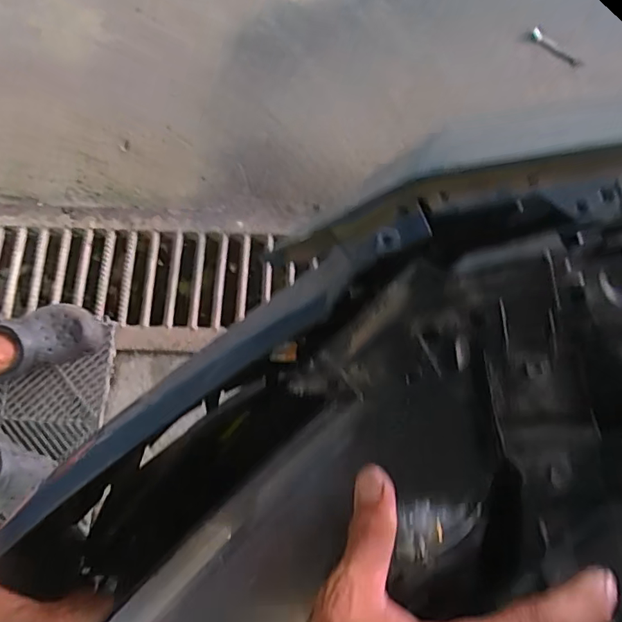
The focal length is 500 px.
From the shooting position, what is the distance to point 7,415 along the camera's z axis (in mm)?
997

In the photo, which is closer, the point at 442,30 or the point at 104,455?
the point at 104,455

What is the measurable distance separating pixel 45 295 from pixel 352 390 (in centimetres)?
109.1

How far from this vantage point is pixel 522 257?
0.999 ft

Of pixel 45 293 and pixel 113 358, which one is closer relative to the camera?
pixel 113 358

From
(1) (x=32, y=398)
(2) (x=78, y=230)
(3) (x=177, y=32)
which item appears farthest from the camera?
(3) (x=177, y=32)

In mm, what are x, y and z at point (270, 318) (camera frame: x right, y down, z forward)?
(-38, 7, 467)

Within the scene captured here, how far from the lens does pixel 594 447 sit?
275mm

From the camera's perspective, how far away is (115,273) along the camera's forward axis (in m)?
1.23

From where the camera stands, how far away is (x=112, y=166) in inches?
45.42

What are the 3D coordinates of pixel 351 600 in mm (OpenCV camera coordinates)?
(19, 137, 239)

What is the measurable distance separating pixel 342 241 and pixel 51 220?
0.98 metres

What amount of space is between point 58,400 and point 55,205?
1.431ft

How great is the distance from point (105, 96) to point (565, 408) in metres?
1.21

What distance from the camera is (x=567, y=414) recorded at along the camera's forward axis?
0.28 meters

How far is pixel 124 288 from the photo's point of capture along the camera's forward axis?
116.5 cm

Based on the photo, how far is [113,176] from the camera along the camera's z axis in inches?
45.11

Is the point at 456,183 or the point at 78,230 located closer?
the point at 456,183

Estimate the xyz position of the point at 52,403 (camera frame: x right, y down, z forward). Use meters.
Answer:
(-0.515, 0.184, 1.005)

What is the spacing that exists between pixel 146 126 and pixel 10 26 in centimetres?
52.2

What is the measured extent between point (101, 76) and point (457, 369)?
3.969ft

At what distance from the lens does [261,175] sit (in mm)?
1199

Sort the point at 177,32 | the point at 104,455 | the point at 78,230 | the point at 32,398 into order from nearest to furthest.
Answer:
the point at 104,455 → the point at 32,398 → the point at 78,230 → the point at 177,32
